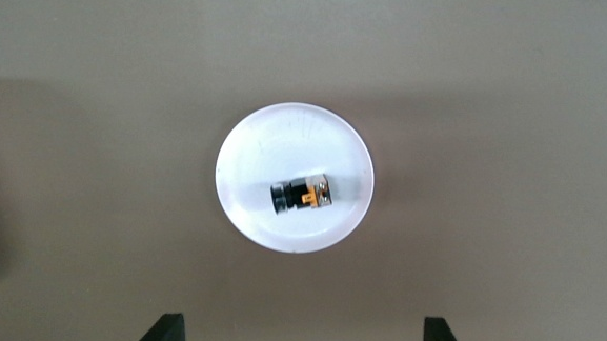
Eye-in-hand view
How far is it, along the gripper's heading, from the fingertips to the small white plate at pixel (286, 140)?
A. 160 mm
B. 325 mm
C. 660 mm
B
wrist camera vertical offset from the gripper axis to the small white plate
A. up 67 mm
B. down 67 mm
A
How far do I need to slide sideways to line up with the small white plate?
A. left 43 mm
B. right 43 mm
A
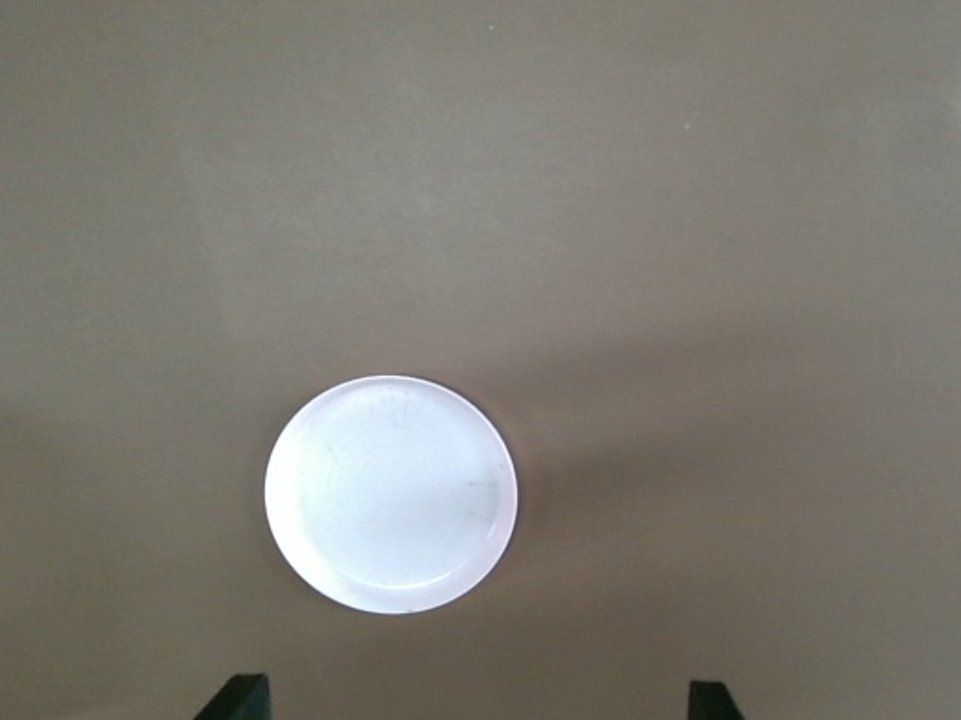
How far is it, along the gripper's heading, from the fingertips to the small white plate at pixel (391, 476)?
A. 1691 mm
B. 801 mm
C. 379 mm
C
How far do I need to slide sideways to line up with the small white plate?
A. left 93 mm
B. right 93 mm
A
